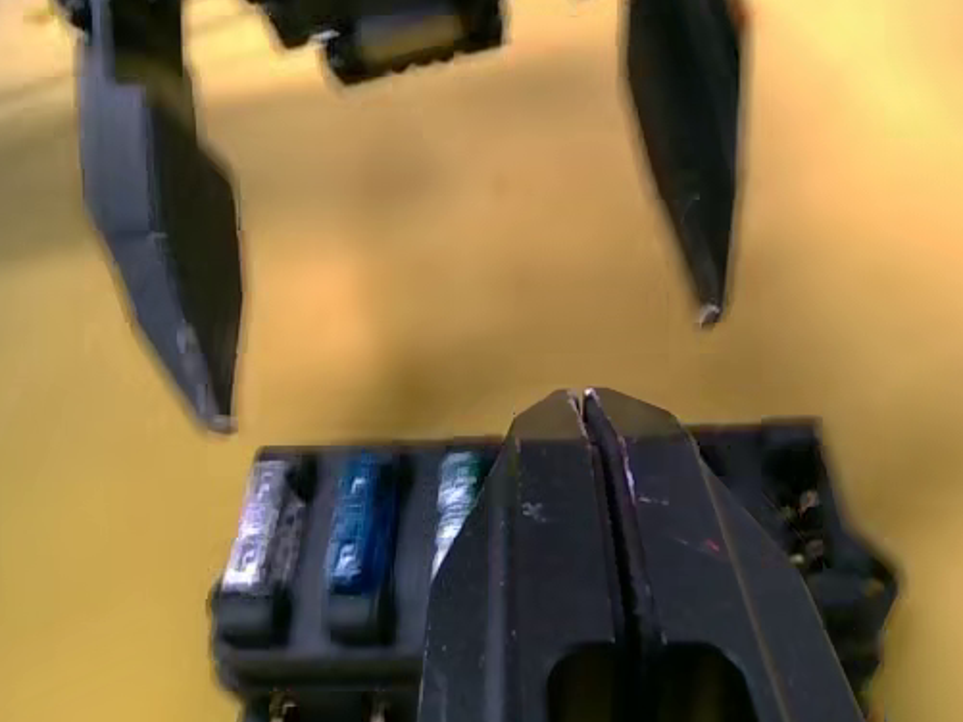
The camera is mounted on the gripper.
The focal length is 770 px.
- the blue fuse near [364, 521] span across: 0.01 metres
